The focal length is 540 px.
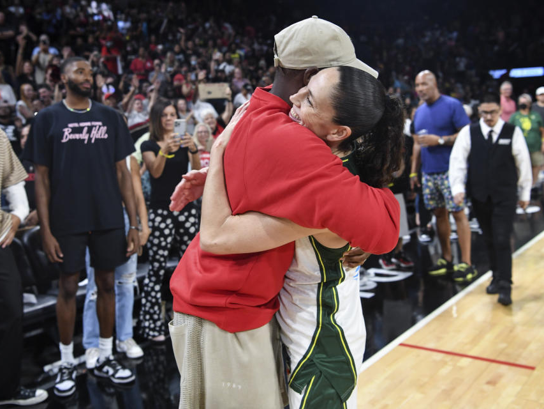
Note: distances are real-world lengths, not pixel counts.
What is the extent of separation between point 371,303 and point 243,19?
13.7m

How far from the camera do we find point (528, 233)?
6971mm

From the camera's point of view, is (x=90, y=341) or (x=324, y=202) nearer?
(x=324, y=202)

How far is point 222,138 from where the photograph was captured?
1.44m

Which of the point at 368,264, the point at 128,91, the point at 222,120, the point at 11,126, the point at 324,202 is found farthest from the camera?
the point at 128,91

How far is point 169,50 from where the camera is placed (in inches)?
449

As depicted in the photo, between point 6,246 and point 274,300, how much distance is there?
214 centimetres

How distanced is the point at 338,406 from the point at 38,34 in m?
10.6

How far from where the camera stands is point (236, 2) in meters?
17.5

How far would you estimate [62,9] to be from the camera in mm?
10762

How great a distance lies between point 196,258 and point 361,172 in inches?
20.5

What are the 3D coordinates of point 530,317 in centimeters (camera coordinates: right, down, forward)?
(200, 87, 419)

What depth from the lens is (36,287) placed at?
461 cm

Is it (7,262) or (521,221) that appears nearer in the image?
(7,262)

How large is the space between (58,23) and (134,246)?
866cm

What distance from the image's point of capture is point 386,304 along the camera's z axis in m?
4.63

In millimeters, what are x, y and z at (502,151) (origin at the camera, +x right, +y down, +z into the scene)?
(1911, -441, 4475)

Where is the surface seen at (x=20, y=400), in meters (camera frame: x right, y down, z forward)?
(-1.44, 1.12, 3.11)

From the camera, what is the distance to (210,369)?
1432 mm

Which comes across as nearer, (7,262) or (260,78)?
(7,262)

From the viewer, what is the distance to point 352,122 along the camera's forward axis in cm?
132

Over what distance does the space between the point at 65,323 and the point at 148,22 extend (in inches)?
429

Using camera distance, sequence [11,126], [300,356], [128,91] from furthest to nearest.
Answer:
[128,91], [11,126], [300,356]
